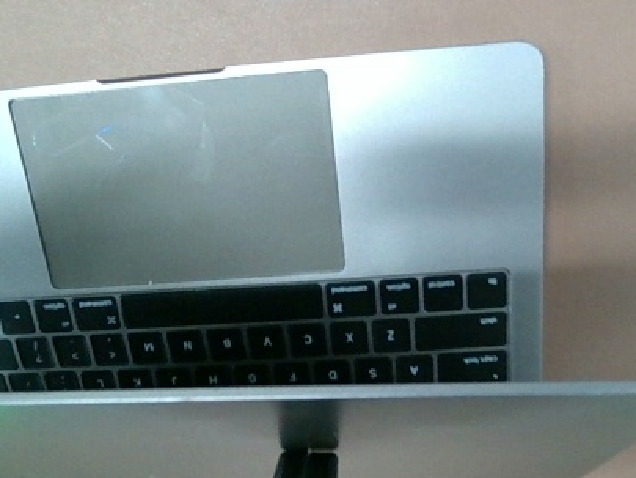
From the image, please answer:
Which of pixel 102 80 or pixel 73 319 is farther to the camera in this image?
pixel 73 319

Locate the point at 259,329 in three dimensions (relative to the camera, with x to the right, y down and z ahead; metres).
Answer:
(-0.026, 0.041, 0.276)

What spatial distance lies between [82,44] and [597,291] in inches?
9.61

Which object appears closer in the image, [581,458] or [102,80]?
[581,458]

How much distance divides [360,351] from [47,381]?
0.153 meters

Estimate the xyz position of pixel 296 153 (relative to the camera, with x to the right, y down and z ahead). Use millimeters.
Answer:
(-9, -35, 255)

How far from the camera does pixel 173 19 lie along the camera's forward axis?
25.4 centimetres

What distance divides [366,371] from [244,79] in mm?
137

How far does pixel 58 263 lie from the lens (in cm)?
28.1

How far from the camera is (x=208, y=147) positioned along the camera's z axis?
25.9 cm

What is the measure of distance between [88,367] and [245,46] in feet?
0.546

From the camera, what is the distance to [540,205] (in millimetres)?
248

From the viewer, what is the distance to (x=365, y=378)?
27.6 centimetres

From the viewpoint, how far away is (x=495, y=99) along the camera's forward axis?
0.787 feet

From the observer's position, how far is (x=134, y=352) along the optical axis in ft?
0.943

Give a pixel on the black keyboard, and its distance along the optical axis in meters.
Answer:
[222,330], 0.279 meters

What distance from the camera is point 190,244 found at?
270 millimetres

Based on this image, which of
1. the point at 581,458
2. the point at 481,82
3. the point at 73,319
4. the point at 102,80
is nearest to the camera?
the point at 581,458
